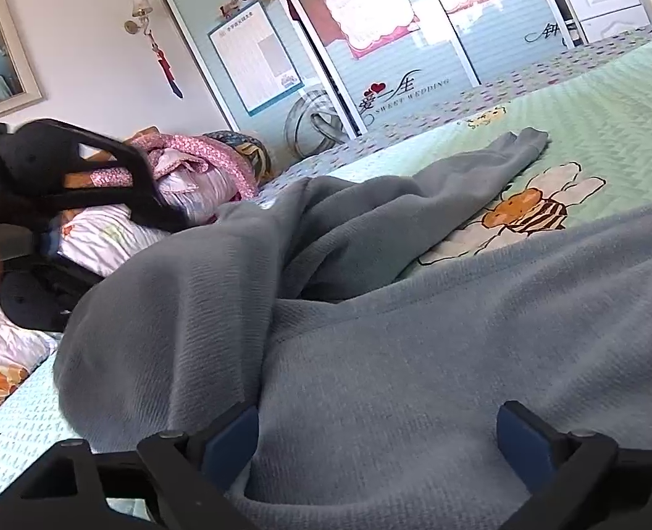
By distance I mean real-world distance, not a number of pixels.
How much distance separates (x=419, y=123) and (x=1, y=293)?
109.4 cm

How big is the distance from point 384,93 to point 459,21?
1.934 feet

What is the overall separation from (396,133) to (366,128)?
1.44 meters

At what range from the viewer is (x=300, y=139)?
109.16 inches

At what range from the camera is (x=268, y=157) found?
1.86 meters

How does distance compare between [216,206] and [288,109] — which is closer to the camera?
[216,206]

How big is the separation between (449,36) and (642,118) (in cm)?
214.6

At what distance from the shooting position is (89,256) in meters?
1.14

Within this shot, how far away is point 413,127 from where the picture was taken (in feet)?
3.83

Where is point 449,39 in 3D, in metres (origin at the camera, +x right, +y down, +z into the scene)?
(0.618, -1.217, 2.186)

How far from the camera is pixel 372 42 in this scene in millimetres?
2332

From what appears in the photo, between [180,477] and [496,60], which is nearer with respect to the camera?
[180,477]

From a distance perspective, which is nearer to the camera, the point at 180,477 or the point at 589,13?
the point at 180,477

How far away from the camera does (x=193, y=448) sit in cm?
9.2

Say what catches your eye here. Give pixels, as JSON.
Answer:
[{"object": "grey-blue garment", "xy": [534, 319]}]

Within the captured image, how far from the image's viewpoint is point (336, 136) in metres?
2.68

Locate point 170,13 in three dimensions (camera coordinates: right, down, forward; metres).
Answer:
(-1.076, -1.671, 2.621)

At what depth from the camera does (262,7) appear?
95.85 inches
